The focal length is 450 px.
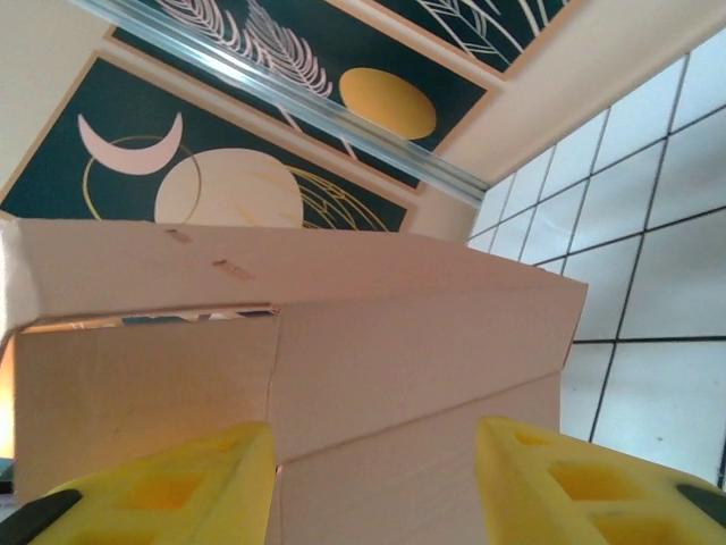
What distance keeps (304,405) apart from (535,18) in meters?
0.55

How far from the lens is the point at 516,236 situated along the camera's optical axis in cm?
61.4

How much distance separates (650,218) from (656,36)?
0.22 m

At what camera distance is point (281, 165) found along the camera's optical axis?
0.81 m

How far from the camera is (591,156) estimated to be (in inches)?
20.30

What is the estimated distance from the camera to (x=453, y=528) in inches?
5.83

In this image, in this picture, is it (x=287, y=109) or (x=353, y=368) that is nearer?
(x=353, y=368)

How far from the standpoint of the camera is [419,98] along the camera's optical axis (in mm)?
714

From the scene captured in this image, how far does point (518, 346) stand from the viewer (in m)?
0.16

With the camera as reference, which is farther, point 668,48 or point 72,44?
point 72,44

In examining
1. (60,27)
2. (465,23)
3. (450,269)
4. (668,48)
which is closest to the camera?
(450,269)

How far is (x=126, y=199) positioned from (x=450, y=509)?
766 millimetres

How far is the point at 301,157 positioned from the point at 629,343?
0.64m

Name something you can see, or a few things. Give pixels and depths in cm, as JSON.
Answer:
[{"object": "creased panel", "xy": [386, 363], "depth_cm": 12.1}]

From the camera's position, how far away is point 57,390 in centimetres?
8.0

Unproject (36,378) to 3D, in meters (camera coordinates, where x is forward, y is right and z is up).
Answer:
(0.078, -0.057, -0.018)

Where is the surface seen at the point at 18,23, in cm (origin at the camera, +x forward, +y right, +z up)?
(75.1, -58.0, 42.8)

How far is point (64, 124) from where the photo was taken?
29.30 inches
